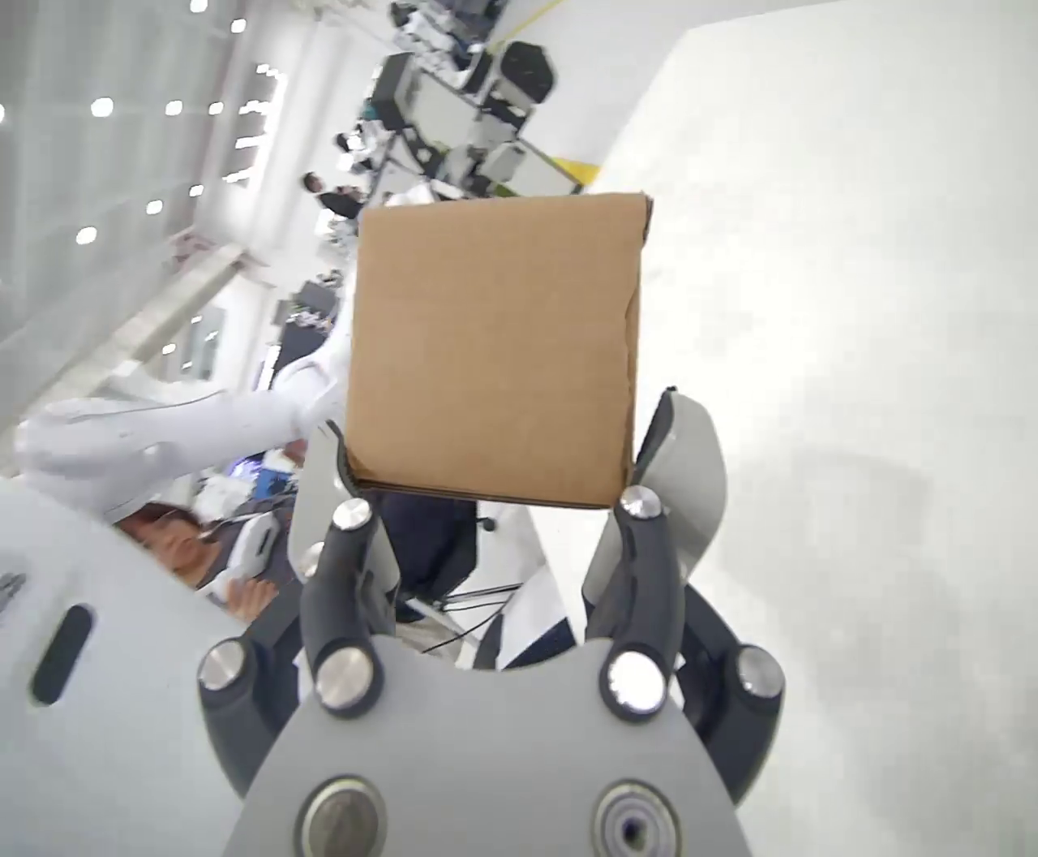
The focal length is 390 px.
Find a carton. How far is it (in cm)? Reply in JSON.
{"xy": [493, 340], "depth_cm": 10.1}
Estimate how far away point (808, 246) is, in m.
0.283
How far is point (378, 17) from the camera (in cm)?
512.6
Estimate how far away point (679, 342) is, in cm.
37.1
